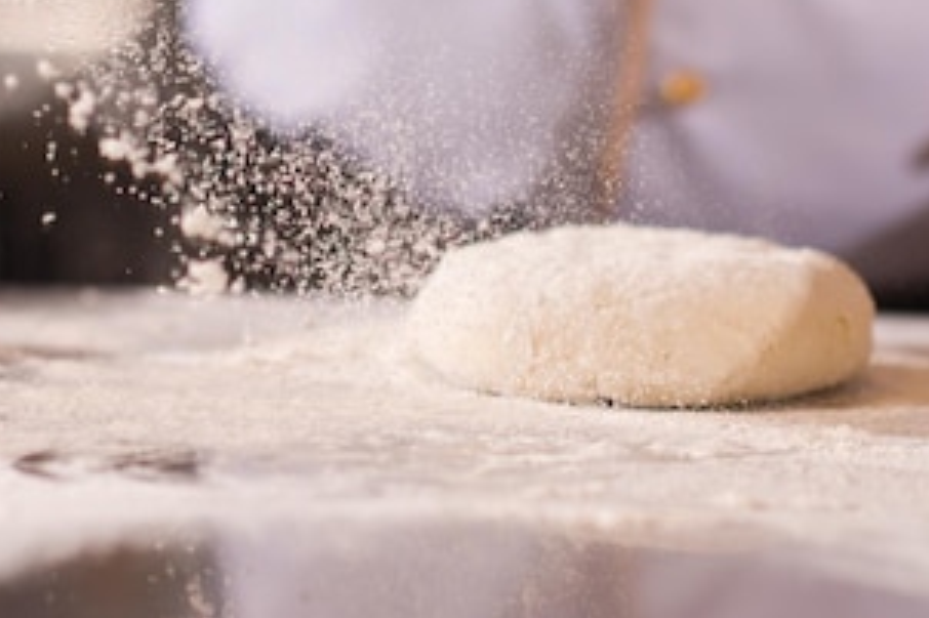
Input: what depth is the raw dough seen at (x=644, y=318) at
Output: I'd say 47 in.
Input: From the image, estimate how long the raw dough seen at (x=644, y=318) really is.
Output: Around 7 in, longest side.
